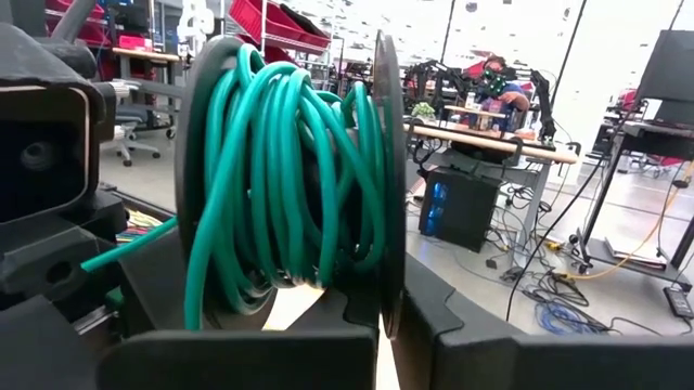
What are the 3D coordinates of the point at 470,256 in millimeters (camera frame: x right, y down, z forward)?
(804, 392, 2320)

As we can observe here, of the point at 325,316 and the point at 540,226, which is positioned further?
the point at 540,226

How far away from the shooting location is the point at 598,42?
3591 mm

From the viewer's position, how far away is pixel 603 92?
144.76 inches

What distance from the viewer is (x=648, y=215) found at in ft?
10.900

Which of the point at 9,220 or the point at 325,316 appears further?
the point at 9,220

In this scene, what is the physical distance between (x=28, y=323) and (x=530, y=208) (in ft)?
8.799

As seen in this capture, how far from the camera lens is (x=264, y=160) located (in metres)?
0.080

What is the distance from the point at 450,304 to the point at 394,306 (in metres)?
0.014

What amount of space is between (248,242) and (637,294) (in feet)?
9.111

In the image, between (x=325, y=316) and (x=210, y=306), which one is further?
(x=210, y=306)

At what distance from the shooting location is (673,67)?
6.337ft

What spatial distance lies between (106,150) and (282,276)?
4.041m

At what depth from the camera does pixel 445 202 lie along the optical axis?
2.450m

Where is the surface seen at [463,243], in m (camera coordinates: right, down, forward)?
(0.806, 0.324, 2.459)

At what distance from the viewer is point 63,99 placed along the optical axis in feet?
0.313

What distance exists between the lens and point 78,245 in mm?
103
